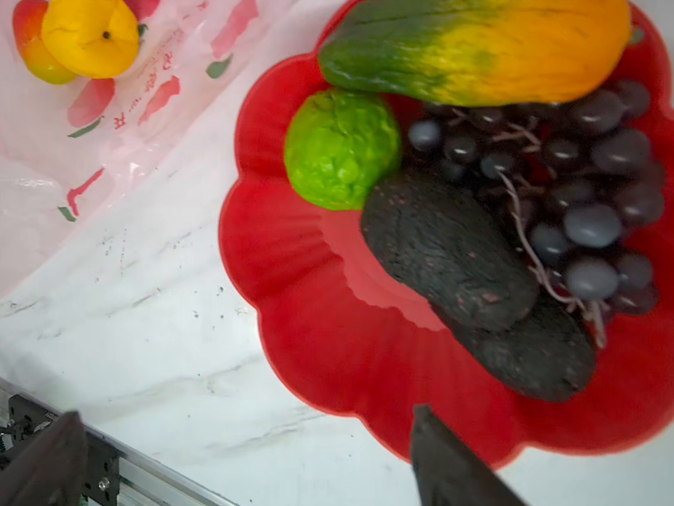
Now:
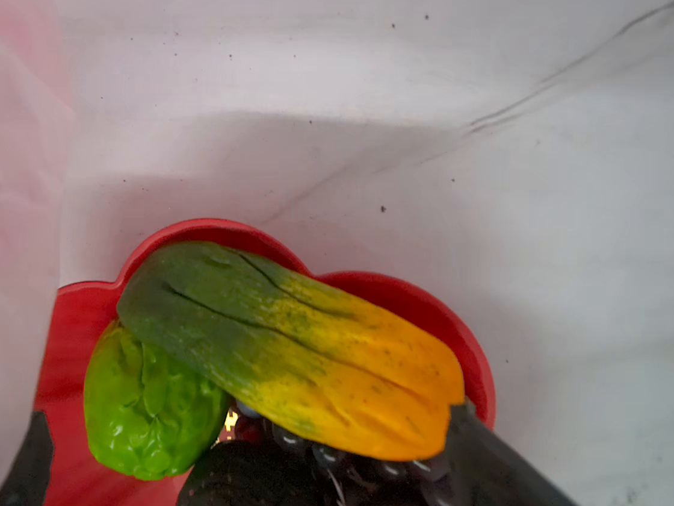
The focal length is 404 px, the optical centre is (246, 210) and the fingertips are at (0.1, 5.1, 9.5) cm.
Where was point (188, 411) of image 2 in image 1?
[372, 135]
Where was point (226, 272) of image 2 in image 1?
out of view
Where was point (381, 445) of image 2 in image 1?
[551, 58]
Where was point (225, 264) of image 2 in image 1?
out of view
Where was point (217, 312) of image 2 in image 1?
[401, 18]
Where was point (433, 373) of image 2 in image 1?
[599, 0]
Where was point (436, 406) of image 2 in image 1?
[603, 17]
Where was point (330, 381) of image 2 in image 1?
[503, 19]
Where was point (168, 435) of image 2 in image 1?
[357, 147]
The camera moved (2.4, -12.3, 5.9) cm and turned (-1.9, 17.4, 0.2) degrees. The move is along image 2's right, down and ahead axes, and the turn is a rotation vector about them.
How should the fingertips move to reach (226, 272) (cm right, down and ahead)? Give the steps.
In image 1: out of view, so can't triangulate
Depth by eye ≈ 14.6 cm
Right of the camera = (x - centre x) · depth / focal length = (226 - 246) · 14.6 / 404 = -0.7 cm
Down from the camera = (y - centre y) · depth / focal length = (272 - 210) · 14.6 / 404 = 2.2 cm
Offset = (right, down, depth) - fingertips = (-0.7, 2.2, 14.6) - (0.1, 5.1, 9.5) = (-0.8, -2.9, 5.1) cm
Between the fingers? no
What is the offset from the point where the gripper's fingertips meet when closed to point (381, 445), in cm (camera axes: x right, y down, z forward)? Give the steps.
In image 1: (551, 58)
Lens distortion: small
With the camera's turn undone = (551, 58) rotated by (1.9, -17.4, -0.2) degrees = (392, 66)
Shift in y = 66 - 445 = -379 px
Pixels from centre = 66 - 210 = -144 px
Depth = (focal length · move down - pixels from centre · move ahead) / shift = (404 · (-12.3) - (-144) · 5.9) / (-379) = (-4969.2 - (-849.6)) / (-379) = -4119.6 / (-379) = 10.9 cm
Right of the camera ≈ 3.7 cm
Down from the camera ≈ 5.9 cm
Offset = (right, down, depth) - fingertips = (3.7, 5.9, 10.9) - (0.1, 5.1, 9.5) = (3.6, 0.8, 1.4) cm
Between the fingers? maybe
